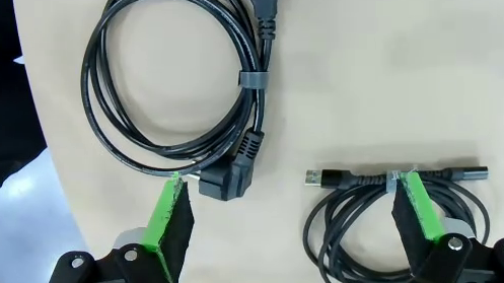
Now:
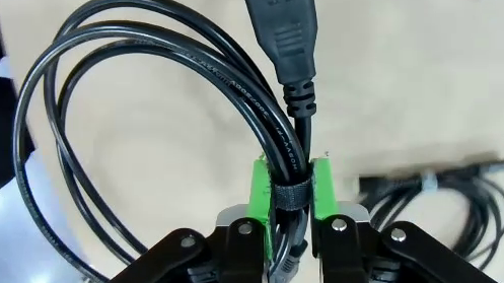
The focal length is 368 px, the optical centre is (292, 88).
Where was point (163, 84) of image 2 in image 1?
[142, 65]
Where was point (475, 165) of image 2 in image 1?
[447, 169]
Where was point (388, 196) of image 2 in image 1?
[354, 194]
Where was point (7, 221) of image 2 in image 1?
[35, 197]
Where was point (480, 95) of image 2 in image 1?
[455, 94]
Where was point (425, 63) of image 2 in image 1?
[392, 56]
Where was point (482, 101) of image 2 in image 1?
[458, 101]
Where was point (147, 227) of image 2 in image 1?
[128, 200]
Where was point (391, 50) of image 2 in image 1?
[356, 40]
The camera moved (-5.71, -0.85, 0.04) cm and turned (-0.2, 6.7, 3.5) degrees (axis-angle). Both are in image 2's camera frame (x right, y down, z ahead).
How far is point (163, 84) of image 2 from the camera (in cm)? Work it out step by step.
Same point in image 1: (142, 65)
Lens distortion: too large to triangulate
Depth ~ 25.9 cm
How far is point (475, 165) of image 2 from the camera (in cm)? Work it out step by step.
Same point in image 1: (447, 169)
Lens distortion: too large to triangulate
Depth ~ 26.6 cm
